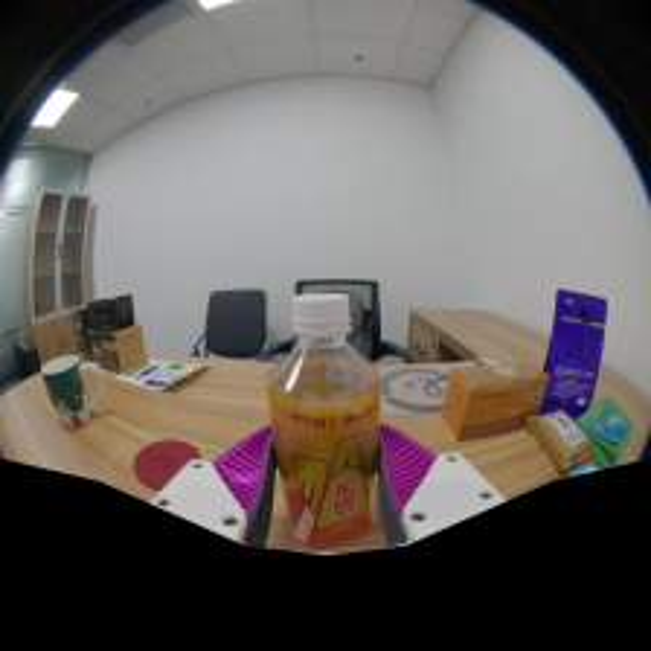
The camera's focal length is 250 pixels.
### Range to the surface at (489,321)? Use feet. Leave out the unit.
3.2

### Determine whether the surface at (286,292) is positioned farther from the camera than the surface at (172,437). Yes or no?
yes

### what is distance of the surface at (358,184) to the camera
Use feet. Leave out the unit.
4.7

### Identify whichever of the surface at (289,335) and the surface at (129,428) lies farther from the camera.
surface at (289,335)

### What's the range from the camera to the surface at (283,138)? Use feet. Leave out the unit.
4.4

